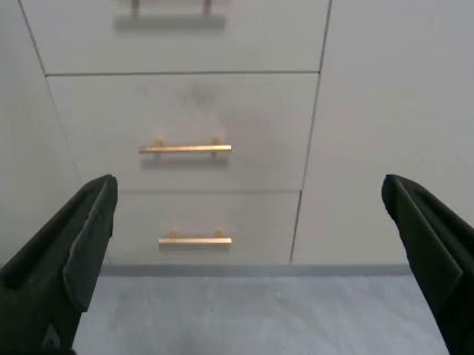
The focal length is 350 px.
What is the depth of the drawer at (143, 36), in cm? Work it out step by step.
Real size ≈ 40.0 cm
Edge pixels: (34, 36), (322, 36)
Size in pixels = 322 - 34 = 288 px
Distance from the camera = focal length · real size / size in pixels = 350 · 40.0 / 288 = 48.6 cm
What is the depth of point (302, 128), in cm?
59.0
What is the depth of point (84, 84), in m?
0.54
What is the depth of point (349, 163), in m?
0.64
